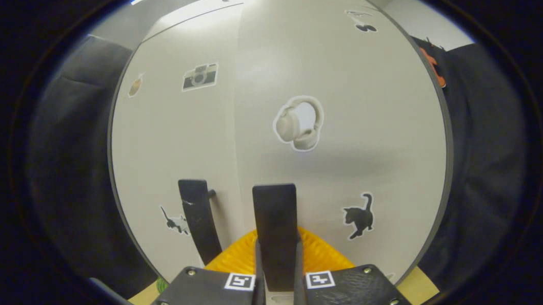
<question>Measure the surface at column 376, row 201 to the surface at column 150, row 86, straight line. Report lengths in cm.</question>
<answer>The distance from the surface at column 376, row 201 to the surface at column 150, row 86 is 34.0 centimetres.</answer>
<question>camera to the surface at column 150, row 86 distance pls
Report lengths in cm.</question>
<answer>From the look of it, the surface at column 150, row 86 is 17.8 centimetres from the camera.</answer>
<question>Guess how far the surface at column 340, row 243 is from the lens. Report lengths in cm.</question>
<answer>The depth of the surface at column 340, row 243 is 14.4 centimetres.</answer>
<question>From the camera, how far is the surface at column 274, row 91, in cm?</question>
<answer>The camera is separated from the surface at column 274, row 91 by 15.3 centimetres.</answer>
